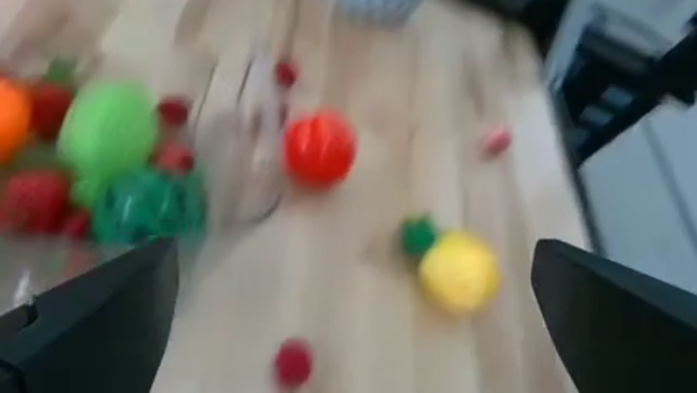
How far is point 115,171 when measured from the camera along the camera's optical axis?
28.4 centimetres

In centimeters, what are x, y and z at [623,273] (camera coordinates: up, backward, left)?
(-1.3, -9.1, -4.5)

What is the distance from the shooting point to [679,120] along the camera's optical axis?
292.8cm

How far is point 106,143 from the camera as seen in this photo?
0.280 m

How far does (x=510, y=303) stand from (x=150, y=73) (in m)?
0.319

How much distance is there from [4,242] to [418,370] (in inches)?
9.91

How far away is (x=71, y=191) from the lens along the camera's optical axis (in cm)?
27.5

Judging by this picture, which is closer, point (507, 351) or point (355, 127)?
point (507, 351)

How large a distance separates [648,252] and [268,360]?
2.162 metres

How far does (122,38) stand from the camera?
38.3 cm

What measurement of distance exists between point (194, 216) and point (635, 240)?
2195 mm

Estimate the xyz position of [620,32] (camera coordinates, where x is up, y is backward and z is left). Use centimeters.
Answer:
(23.5, -77.1, -38.6)

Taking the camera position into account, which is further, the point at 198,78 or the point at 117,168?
the point at 198,78

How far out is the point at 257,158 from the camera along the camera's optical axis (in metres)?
0.380

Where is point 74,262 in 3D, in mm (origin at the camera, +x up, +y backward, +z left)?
(-35, -276, 146)

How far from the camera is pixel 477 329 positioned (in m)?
0.387

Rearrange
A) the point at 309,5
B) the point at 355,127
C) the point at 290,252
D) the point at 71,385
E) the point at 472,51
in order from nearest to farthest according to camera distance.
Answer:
the point at 71,385 < the point at 290,252 < the point at 355,127 < the point at 309,5 < the point at 472,51

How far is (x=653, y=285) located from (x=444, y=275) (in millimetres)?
277

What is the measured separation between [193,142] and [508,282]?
263 millimetres

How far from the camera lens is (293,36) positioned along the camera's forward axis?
476 millimetres

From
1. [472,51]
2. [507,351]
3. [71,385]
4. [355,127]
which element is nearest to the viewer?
[71,385]

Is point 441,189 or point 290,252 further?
point 441,189

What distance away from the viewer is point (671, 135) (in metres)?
2.776
